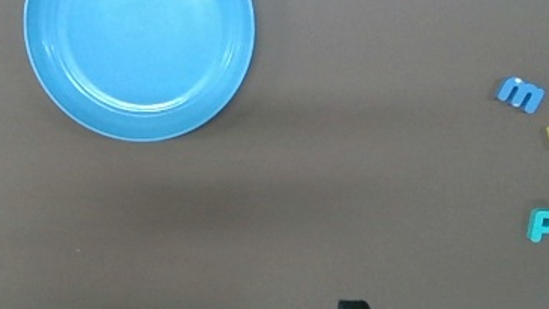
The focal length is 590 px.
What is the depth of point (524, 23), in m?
0.509
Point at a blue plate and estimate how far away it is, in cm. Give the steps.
Position in the image: (141, 27)
Endpoints: (24, 24), (254, 24)
Size in pixels = 254 − 24 = 230 px
True size ≈ 19.7 cm
Depth = focal length × true size ÷ size in pixels = 590 × 19.7 ÷ 230 = 50.5 cm
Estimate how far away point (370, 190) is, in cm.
54.2
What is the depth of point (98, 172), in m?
0.549
